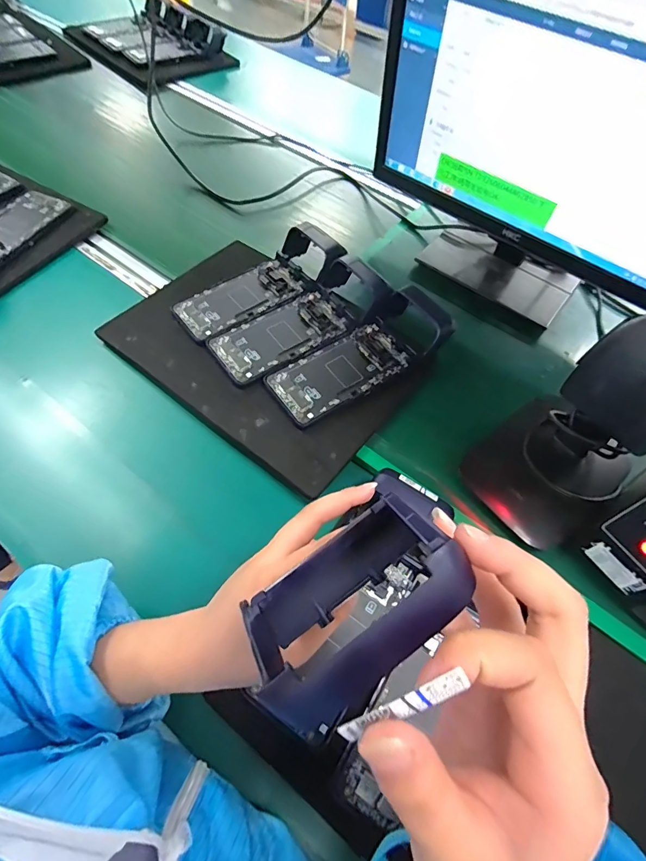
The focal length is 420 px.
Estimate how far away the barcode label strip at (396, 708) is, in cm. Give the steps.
Opposite edges: (343, 738), (467, 676)
True size ~ 3.9 cm
Size in the image = sqrt((467 - 343)**2 + (738 - 676)**2) = 139 px
Distance from the camera = focal length * true size / size in the image = 420 * 3.9 / 139 = 11.8 cm
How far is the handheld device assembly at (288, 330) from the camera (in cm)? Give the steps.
Opposite edges: (224, 369), (378, 276)
True size ~ 21.0 cm
Size in the image = sqrt((378 - 224)**2 + (369 - 276)**2) = 180 px
Distance from the camera = focal length * true size / size in the image = 420 * 21.0 / 180 = 49.0 cm
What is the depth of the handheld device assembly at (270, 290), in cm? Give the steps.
Opposite edges: (188, 333), (332, 238)
True size ~ 21.6 cm
Size in the image = sqrt((332 - 188)**2 + (333 - 238)**2) = 173 px
Distance from the camera = focal length * true size / size in the image = 420 * 21.6 / 173 = 52.4 cm
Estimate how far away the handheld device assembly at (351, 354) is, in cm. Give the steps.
Opposite edges: (284, 409), (439, 305)
True size ~ 21.1 cm
Size in the image = sqrt((439 - 284)**2 + (409 - 305)**2) = 187 px
Distance from the camera = focal length * true size / size in the image = 420 * 21.1 / 187 = 47.4 cm
